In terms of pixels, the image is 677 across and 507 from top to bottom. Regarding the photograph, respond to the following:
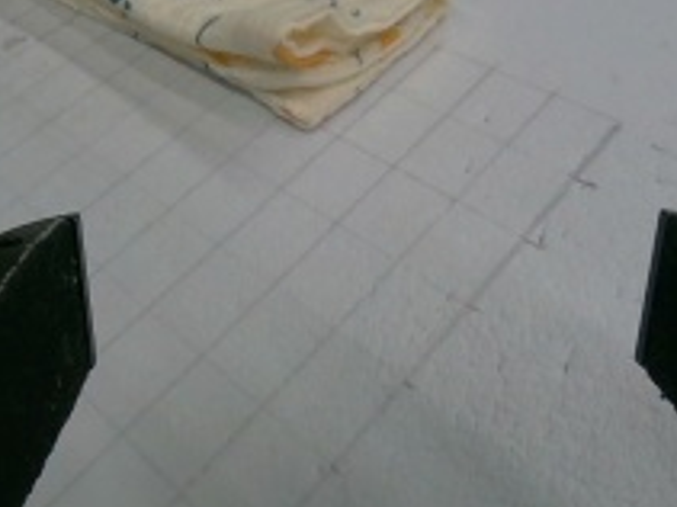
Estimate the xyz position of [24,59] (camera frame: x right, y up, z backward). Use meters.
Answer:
(-0.108, 0.066, -0.229)

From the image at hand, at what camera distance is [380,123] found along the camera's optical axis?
19.6 cm

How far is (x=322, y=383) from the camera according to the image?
152mm

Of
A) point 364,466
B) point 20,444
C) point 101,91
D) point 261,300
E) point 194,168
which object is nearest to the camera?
point 20,444

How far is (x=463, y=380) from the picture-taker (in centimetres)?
15.0

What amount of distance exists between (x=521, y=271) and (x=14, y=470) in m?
0.119

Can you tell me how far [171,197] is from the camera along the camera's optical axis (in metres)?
0.186

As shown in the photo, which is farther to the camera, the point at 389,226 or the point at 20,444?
the point at 389,226

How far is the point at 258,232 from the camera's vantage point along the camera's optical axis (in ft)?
0.581

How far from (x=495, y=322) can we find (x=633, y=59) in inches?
3.88

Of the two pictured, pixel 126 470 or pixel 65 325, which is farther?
pixel 126 470

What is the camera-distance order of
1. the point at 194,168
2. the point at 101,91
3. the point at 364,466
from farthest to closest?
the point at 101,91
the point at 194,168
the point at 364,466

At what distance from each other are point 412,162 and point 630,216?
55mm

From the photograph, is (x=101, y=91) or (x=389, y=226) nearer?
(x=389, y=226)

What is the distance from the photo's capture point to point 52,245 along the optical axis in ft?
0.298

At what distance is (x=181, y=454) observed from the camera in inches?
5.70

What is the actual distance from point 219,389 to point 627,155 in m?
0.118

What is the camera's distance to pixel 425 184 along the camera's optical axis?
0.182m

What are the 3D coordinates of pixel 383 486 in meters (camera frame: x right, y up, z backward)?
(0.008, -0.045, -0.138)

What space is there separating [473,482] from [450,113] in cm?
10.2

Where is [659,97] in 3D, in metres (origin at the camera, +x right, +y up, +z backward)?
(0.087, 0.042, -0.194)

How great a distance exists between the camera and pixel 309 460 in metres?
0.142
